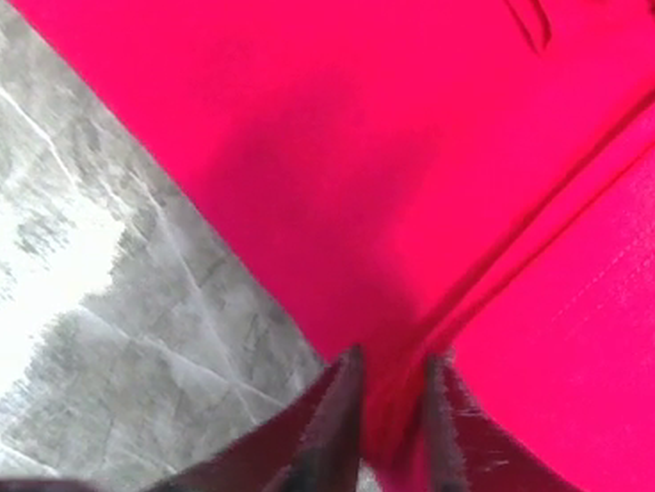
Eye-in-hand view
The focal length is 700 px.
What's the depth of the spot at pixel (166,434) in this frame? The depth is 156 millimetres.
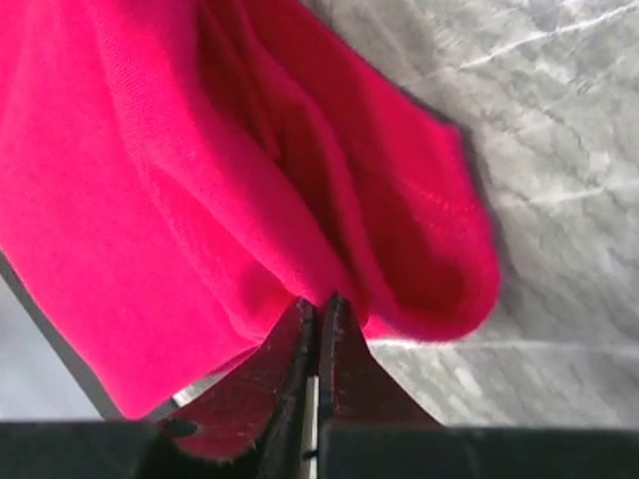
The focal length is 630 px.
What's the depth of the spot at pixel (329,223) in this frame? The depth is 160 millimetres.
